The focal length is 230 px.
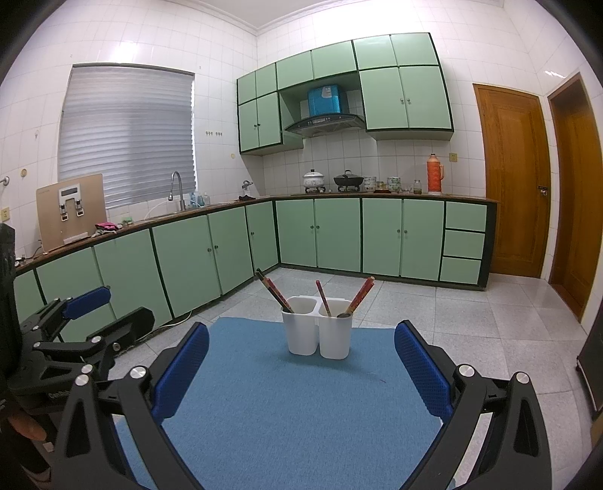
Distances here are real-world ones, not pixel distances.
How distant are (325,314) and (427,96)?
6.583 feet

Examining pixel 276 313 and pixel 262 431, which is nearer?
pixel 262 431

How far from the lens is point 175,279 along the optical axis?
147.9cm

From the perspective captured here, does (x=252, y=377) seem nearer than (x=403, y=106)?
Yes

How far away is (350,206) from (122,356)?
2.156 meters

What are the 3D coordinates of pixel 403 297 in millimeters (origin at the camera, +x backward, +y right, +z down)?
(-1702, 815, 325)

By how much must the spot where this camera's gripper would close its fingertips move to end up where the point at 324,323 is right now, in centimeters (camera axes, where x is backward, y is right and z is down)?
(-32.0, 4.5, 9.9)

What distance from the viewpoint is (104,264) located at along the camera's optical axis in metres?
1.017

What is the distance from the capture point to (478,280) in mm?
1549

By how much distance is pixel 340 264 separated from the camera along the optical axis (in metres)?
2.219

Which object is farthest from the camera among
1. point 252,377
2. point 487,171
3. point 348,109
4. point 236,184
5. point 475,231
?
point 236,184

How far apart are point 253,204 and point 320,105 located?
4.155 feet

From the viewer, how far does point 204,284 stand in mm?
1699

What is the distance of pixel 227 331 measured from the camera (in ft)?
2.001

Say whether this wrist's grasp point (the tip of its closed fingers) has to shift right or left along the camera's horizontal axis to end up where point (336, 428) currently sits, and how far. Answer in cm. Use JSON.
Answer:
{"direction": "right", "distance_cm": 5.7}

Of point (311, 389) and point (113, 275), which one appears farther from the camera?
point (113, 275)

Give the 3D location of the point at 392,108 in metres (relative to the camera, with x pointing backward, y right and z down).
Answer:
(-1.590, 0.785, -1.275)

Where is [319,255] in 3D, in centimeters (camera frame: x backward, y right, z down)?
(-231.3, 17.4, -1.1)

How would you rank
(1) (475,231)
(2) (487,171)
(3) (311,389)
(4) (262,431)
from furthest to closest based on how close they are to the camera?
(2) (487,171) > (1) (475,231) > (3) (311,389) > (4) (262,431)

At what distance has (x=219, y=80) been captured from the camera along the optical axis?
2059mm

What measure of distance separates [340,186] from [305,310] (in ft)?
6.484

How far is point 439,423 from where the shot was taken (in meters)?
0.267

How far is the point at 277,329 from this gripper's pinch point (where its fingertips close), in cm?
51.5

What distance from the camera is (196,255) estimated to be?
1615mm

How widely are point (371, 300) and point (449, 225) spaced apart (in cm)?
88.4

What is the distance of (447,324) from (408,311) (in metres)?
0.310

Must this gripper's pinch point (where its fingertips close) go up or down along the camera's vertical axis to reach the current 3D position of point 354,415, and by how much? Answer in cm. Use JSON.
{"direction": "down", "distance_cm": 24.2}
